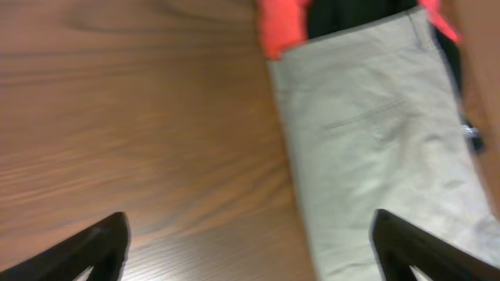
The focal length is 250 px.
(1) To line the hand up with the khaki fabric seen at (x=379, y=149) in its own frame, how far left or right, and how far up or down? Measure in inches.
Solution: 6.2 inches right, then 2.6 inches down
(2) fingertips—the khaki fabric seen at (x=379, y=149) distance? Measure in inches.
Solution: 10.4 inches
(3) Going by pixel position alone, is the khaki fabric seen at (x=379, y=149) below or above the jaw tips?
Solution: above
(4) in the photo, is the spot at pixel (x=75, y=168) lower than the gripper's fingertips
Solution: no
